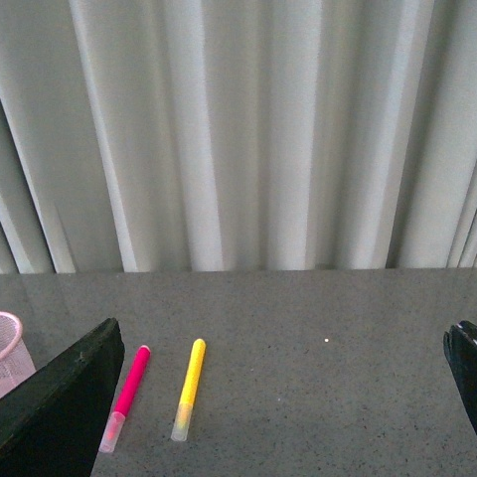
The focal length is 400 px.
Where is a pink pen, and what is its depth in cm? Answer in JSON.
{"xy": [122, 406], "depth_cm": 41.0}
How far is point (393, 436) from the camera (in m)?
0.39
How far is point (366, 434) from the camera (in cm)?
38.7
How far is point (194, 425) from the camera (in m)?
0.40
